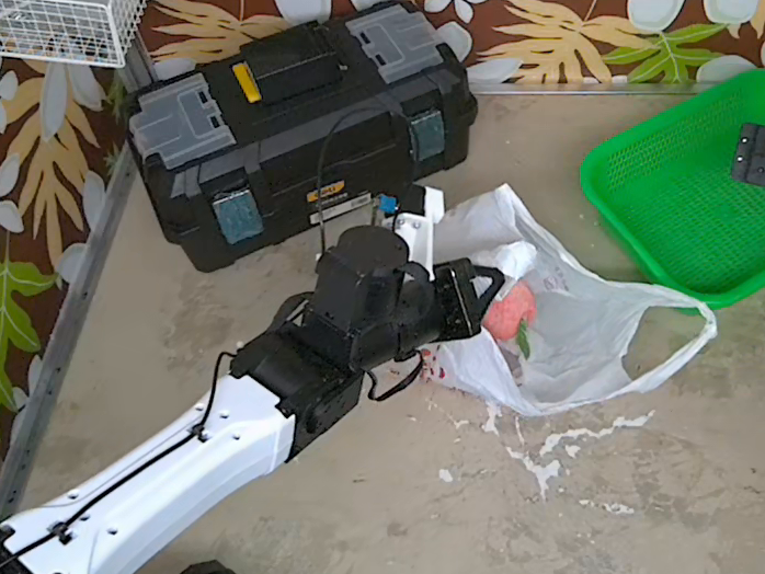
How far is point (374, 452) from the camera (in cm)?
89.1
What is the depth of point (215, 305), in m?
1.001
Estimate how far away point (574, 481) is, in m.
0.866
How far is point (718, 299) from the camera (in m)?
0.899
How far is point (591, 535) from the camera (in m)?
0.832
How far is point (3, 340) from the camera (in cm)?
90.9
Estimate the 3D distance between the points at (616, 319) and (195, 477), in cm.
50.8
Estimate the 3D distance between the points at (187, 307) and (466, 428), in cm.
38.1
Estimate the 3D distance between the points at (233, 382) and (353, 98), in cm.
47.7
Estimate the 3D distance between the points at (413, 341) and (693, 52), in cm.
72.6
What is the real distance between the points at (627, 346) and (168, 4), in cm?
79.3
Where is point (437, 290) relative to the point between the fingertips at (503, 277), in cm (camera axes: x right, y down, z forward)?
-5.9, 0.0, -8.5
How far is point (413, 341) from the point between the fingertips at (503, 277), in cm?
14.0
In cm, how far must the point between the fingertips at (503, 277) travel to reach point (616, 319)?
17.1
